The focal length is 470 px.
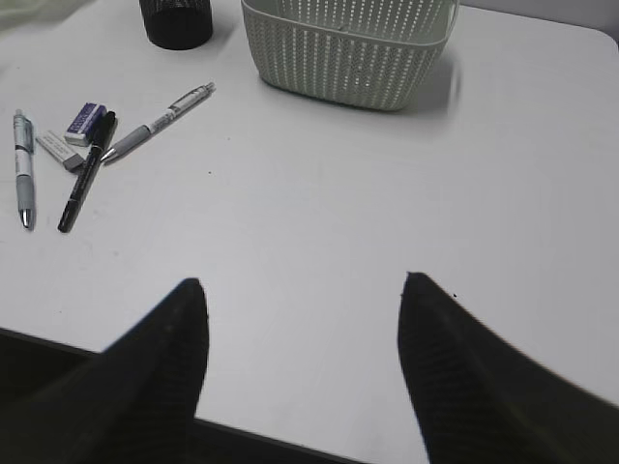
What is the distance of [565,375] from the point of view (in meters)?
0.337

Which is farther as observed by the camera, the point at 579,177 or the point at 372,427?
the point at 579,177

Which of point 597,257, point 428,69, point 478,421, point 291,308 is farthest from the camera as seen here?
point 428,69

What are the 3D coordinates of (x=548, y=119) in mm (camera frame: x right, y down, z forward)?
(248, -100, 501)

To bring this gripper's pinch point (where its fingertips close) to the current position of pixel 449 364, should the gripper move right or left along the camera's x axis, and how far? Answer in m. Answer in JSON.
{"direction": "right", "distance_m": 0.027}

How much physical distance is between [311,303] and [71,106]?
0.316 m

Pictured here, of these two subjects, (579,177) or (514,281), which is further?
(579,177)

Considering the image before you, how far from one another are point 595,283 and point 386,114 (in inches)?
9.63

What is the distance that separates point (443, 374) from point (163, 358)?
0.173 feet

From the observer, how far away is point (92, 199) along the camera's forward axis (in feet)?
1.333

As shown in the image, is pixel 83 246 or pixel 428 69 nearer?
pixel 83 246

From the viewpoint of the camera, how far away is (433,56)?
17.16 inches

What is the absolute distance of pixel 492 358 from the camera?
3.24 inches

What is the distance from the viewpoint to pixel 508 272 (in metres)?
0.385

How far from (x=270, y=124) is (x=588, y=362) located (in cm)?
33.7

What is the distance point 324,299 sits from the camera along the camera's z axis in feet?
1.186

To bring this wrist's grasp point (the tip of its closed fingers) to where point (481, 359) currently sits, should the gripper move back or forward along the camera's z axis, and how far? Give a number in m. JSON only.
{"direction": "back", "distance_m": 0.039}

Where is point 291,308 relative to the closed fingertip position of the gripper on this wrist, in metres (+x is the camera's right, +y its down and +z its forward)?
(-0.014, 0.045, 0.234)

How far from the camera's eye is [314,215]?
40.9cm

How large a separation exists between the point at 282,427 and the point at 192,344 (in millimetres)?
230

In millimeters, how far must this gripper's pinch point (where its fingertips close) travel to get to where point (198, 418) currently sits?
227

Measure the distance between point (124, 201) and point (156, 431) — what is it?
1.162ft

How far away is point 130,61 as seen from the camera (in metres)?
0.522

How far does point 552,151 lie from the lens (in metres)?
0.473

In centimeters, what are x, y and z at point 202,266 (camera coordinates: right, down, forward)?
(-8.6, 4.1, 37.3)

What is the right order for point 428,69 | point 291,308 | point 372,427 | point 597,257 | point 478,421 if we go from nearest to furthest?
point 478,421
point 372,427
point 291,308
point 597,257
point 428,69

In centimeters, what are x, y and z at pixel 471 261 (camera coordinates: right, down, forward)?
(13.0, 3.8, 38.9)
